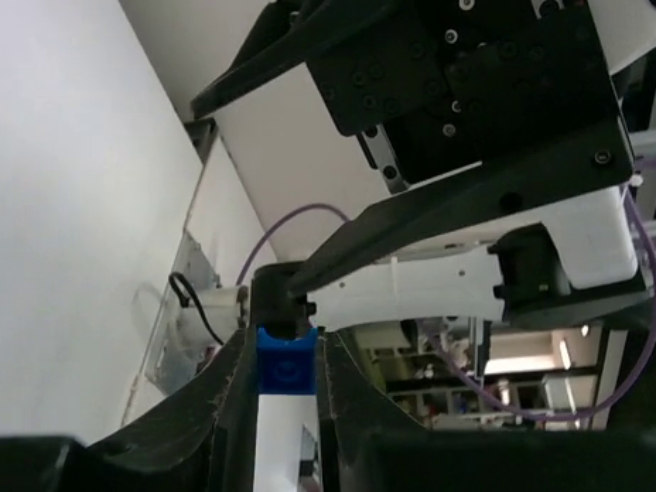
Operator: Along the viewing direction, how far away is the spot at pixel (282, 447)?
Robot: 894 mm
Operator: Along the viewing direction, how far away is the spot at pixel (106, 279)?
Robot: 516 mm
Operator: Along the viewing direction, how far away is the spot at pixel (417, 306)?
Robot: 548 mm
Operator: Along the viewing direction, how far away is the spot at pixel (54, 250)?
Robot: 450 mm
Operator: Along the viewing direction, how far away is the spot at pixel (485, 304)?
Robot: 532 mm
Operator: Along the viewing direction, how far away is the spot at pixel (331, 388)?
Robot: 98 mm
